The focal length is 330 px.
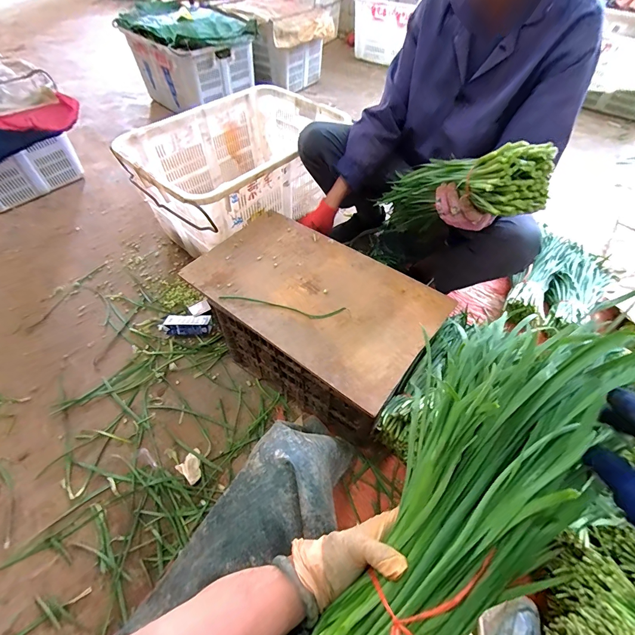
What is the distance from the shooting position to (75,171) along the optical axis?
56.66 inches

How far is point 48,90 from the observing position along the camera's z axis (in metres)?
1.20

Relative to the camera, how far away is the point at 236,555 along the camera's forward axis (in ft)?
1.19

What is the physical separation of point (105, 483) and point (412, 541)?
789 mm

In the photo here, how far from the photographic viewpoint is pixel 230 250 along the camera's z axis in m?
0.85

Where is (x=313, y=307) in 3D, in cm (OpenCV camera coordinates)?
(-0.9, -2.3, 73.4)

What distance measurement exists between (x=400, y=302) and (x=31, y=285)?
48.03 inches

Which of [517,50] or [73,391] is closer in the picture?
[517,50]

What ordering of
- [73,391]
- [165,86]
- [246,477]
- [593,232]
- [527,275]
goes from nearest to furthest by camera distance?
[246,477] < [73,391] < [527,275] < [593,232] < [165,86]

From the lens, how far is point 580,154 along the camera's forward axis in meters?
1.75

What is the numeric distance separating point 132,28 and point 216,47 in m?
0.58

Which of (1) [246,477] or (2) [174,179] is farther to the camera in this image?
(2) [174,179]

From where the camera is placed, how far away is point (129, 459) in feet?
2.69

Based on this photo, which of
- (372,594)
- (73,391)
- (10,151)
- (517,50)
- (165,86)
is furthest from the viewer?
(165,86)

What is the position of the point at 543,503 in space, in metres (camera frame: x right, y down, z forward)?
(0.168, 0.138, 0.247)

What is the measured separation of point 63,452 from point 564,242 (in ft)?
5.59

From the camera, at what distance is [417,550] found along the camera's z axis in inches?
11.43

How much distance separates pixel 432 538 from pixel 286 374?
56.2 centimetres

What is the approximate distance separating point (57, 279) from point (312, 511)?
3.976ft

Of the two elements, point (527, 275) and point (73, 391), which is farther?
point (527, 275)

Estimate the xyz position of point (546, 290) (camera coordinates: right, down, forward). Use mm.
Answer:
(749, -89, 1085)

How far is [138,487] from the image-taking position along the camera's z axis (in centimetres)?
77.6

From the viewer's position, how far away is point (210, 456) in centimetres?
82.6
